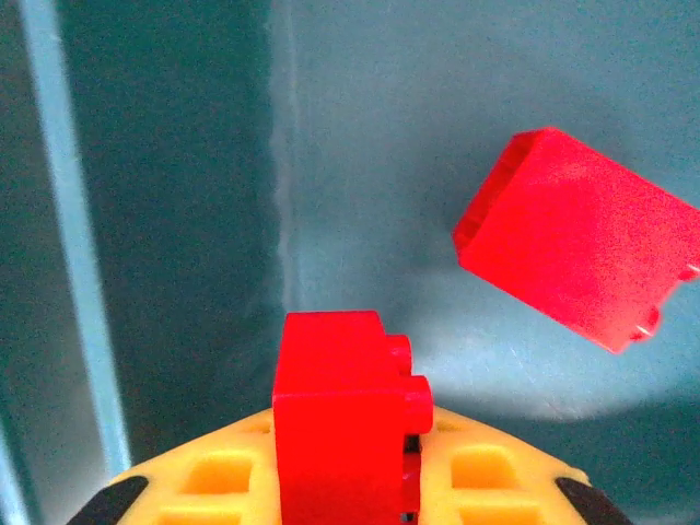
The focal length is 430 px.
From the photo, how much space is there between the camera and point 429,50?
4.35 inches

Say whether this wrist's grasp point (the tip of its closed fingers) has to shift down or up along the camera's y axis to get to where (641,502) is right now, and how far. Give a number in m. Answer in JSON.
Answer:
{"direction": "down", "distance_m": 0.036}

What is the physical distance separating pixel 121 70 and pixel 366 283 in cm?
8.1

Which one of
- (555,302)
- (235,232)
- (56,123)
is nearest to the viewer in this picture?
(56,123)

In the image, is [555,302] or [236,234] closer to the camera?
[555,302]

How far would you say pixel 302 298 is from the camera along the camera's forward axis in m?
0.133

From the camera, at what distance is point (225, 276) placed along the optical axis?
10.7 cm

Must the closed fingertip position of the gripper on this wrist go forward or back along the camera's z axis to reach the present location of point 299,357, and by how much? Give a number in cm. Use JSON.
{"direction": "back", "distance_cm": 2.4}

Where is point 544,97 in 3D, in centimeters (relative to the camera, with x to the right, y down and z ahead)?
(4.9, -4.3, 10.8)

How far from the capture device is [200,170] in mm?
95

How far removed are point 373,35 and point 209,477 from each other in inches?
4.23

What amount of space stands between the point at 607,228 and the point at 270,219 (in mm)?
84

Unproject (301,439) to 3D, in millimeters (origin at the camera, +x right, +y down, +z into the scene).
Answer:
(-7, 24, 60)

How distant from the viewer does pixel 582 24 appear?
10.3 centimetres

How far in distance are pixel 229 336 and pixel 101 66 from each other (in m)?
0.065

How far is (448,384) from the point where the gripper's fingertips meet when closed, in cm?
4.8

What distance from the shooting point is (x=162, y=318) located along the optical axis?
86 mm

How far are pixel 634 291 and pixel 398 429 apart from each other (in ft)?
0.192

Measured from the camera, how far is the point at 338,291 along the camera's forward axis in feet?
0.429

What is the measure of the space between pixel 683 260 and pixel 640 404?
0.194 feet

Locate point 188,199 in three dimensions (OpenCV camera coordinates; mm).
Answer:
(-35, -14, 92)

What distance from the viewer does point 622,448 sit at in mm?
126

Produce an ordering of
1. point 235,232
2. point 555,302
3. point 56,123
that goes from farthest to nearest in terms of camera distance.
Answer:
point 235,232 > point 555,302 > point 56,123

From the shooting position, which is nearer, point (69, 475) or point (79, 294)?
point (79, 294)

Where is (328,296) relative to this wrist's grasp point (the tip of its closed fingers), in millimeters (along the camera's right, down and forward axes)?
(-7, -26, 38)

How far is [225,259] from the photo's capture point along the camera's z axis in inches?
4.19

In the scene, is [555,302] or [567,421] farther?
[567,421]
